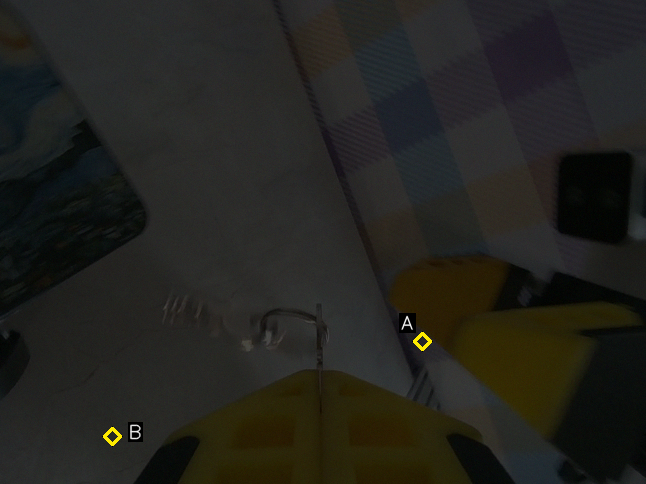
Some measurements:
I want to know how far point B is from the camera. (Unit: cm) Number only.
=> 24
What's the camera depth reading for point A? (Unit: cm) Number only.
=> 67
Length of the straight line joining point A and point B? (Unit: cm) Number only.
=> 53
